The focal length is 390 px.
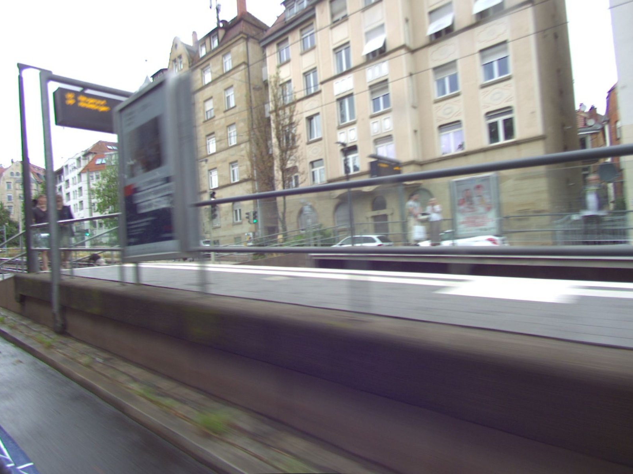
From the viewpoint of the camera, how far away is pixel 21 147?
293 inches

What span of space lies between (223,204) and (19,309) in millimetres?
6648

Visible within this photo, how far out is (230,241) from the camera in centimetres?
340

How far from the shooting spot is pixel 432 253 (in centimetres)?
1128

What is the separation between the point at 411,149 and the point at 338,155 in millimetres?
5289

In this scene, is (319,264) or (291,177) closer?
(291,177)

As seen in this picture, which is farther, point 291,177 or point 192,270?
point 192,270

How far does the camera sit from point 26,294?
721 cm

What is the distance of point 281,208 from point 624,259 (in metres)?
8.66

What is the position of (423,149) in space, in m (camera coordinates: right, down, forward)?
(6.28, -4.99, 23.46)

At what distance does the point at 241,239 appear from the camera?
3.31 metres

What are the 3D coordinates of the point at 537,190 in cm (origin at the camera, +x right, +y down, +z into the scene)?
(1081, -220, 1965)

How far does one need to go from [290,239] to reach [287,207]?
0.78 ft

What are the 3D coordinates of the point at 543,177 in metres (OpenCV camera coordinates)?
(11.02, -2.82, 19.49)

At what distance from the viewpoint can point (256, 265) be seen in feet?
19.1

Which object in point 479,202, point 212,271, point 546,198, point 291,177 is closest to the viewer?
point 291,177

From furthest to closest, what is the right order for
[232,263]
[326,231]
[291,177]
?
[232,263] > [291,177] > [326,231]

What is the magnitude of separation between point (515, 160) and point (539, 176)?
141 cm

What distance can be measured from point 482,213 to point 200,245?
1069 centimetres

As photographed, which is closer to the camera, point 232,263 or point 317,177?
point 317,177

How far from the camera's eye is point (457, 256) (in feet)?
35.3

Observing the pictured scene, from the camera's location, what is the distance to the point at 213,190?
354cm

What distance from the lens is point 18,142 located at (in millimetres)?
7410
